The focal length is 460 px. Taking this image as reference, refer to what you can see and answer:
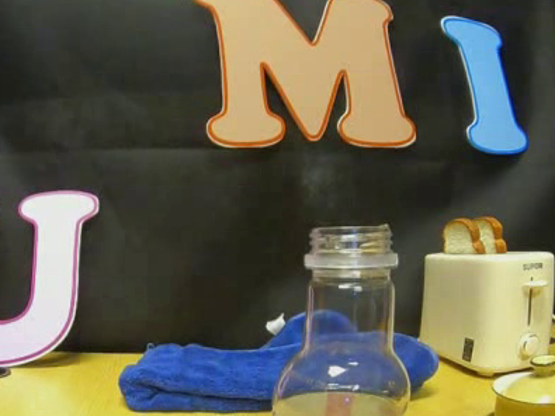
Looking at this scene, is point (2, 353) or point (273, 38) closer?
point (2, 353)

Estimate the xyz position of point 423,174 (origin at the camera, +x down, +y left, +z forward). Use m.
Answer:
(-0.067, -0.260, 0.757)

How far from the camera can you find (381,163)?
750mm

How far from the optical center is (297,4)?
72.7cm

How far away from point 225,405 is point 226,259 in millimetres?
291

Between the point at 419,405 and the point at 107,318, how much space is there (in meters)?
0.45

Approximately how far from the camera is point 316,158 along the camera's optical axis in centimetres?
71.5

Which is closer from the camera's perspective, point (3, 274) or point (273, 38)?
point (3, 274)

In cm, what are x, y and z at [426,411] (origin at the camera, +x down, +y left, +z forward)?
(21.3, -16.8, 39.5)

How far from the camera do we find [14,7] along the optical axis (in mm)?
586

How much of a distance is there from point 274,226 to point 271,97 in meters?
0.23

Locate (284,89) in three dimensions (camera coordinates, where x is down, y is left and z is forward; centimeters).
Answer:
(-20.9, -2.2, 69.2)

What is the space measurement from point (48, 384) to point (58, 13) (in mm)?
637

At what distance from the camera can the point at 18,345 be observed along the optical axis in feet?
1.63

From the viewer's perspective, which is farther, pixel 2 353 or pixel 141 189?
pixel 141 189

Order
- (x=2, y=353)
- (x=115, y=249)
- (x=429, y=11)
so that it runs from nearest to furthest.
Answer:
(x=2, y=353) < (x=115, y=249) < (x=429, y=11)

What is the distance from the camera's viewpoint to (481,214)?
2.520 feet

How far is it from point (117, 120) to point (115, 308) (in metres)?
0.32

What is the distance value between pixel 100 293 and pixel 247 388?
0.31 metres

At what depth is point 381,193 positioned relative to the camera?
0.74 m

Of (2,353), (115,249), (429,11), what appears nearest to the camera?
(2,353)

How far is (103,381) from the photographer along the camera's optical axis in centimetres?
47.0

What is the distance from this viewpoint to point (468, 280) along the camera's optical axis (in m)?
0.55
